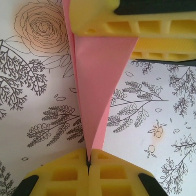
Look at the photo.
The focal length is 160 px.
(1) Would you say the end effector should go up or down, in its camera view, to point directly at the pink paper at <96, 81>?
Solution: Up.
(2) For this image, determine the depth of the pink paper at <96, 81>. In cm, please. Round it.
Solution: Approx. 9 centimeters.
